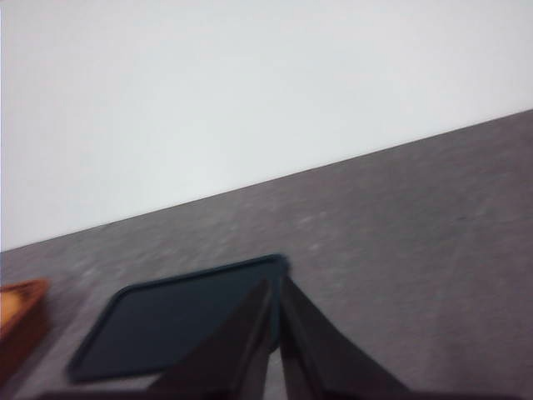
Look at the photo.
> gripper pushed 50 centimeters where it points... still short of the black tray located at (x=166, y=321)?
No.
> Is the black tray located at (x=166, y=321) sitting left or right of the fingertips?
left
